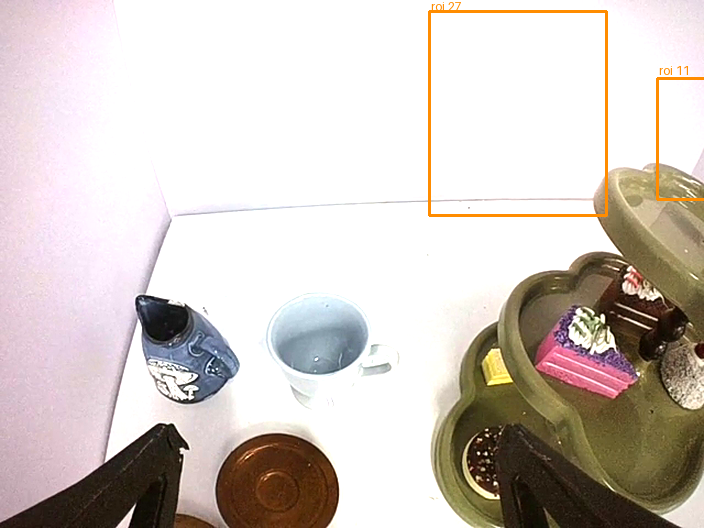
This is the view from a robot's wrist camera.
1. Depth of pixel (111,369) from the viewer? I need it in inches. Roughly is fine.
14
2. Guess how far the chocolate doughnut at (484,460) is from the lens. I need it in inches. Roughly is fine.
11
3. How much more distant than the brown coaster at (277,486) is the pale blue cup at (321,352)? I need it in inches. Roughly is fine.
3
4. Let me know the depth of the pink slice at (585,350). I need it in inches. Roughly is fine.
8
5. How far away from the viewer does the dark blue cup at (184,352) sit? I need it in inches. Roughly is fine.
12
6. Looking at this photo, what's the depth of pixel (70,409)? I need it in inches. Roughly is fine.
10
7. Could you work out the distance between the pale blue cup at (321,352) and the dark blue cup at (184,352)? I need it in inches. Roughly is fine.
5
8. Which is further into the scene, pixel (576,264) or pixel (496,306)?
pixel (496,306)
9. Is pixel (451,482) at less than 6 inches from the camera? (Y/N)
N.
